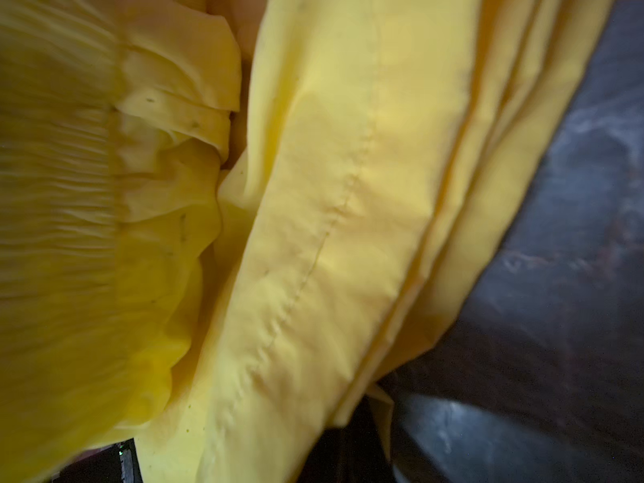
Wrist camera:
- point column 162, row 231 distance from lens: 121 millimeters
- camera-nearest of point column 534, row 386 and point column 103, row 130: point column 534, row 386
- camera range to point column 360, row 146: 63 millimeters
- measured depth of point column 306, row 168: 73 millimeters
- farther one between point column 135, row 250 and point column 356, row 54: point column 135, row 250
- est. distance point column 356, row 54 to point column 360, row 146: 20 millimeters
